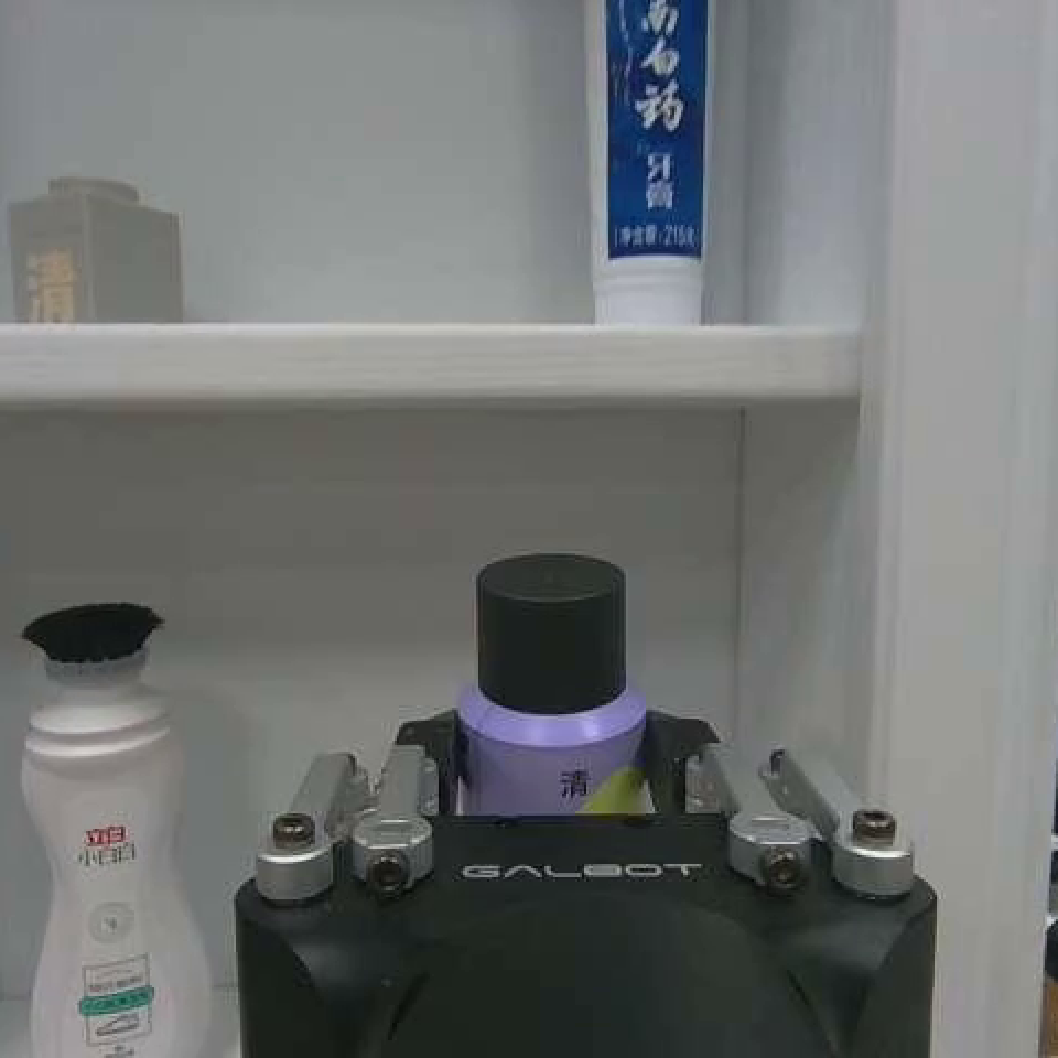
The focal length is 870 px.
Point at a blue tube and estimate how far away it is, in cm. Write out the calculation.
Position in the image: (651, 157)
Opposite edges: (591, 163), (704, 163)
Apparent size = 704 - 591 = 113 px
Physical size: about 3.2 cm
Distance = focal length * physical size / apparent size = 870 * 3.2 / 113 = 24.6 cm
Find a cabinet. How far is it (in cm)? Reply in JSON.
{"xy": [349, 362], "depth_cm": 20.4}
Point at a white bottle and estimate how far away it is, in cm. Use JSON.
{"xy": [111, 849], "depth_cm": 23.5}
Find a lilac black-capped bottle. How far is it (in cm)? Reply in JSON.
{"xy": [549, 699], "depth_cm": 18.1}
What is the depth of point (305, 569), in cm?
30.0
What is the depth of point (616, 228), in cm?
25.3
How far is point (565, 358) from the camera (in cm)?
20.8
